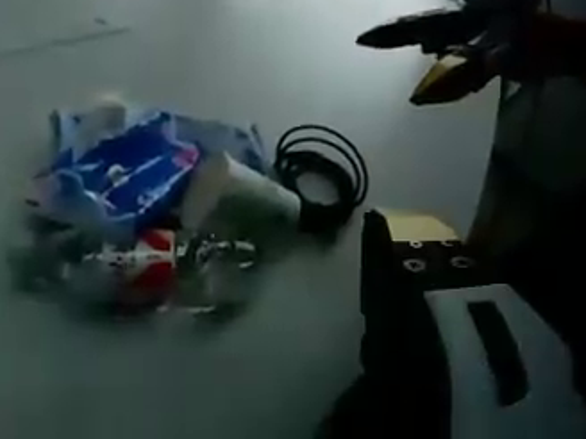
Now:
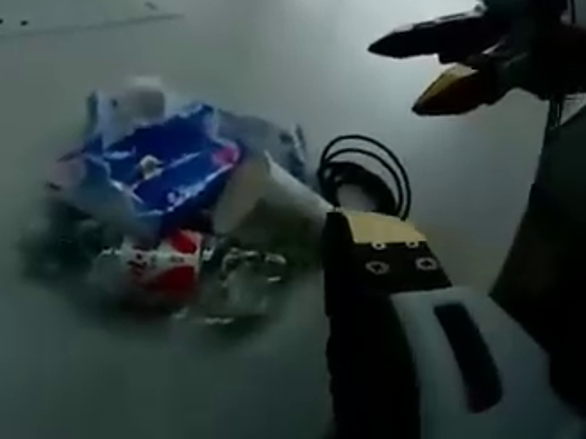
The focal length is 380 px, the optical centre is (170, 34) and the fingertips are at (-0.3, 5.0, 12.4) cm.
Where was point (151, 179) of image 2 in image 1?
[120, 186]
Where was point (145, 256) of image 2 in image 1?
[125, 257]
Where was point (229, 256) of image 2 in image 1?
[202, 249]
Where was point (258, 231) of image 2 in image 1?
[224, 223]
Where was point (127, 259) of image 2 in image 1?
[109, 261]
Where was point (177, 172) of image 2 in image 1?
[143, 176]
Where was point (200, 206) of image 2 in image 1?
[169, 205]
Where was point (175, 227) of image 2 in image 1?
[148, 227]
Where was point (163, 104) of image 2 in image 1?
[123, 115]
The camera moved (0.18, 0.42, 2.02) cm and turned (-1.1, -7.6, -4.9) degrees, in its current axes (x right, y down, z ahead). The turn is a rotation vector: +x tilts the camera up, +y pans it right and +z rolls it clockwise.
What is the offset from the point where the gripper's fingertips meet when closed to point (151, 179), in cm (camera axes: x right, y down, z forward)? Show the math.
In image 1: (120, 186)
Lens distortion: small
Without the rotation = (120, 186) rotated by (1.1, 7.6, 4.9) degrees = (159, 173)
Parallax in x = 159 - 151 = 8 px, too small to triangulate
Depth ≈ 23.0 cm
Right of the camera ≈ -1.2 cm
Down from the camera ≈ 9.2 cm
From the fingertips = (right, down, depth) - fingertips = (-1.2, 9.2, 23.0) - (-0.3, 5.0, 12.4) = (-0.9, 4.2, 10.6) cm
Between the fingers? no
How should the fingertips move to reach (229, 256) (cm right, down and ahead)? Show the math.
In image 1: (202, 249)
Lens distortion: too large to triangulate
Depth ≈ 22.6 cm
Right of the camera ≈ 4.0 cm
Down from the camera ≈ 15.1 cm
From the fingertips = (right, down, depth) - fingertips = (4.0, 15.1, 22.6) - (-0.3, 5.0, 12.4) = (4.3, 10.1, 10.2) cm
Between the fingers? no
